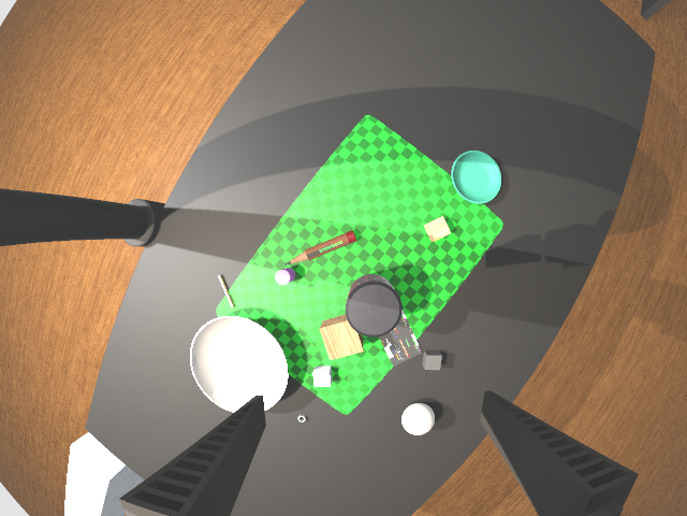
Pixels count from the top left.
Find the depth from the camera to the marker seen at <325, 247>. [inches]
20.0 in
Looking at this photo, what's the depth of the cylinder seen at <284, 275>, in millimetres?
490 mm
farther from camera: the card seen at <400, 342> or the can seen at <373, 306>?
the card
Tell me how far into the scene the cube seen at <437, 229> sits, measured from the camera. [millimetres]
486 mm
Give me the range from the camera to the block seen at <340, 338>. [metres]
0.477 m
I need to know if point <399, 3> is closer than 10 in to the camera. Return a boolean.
false
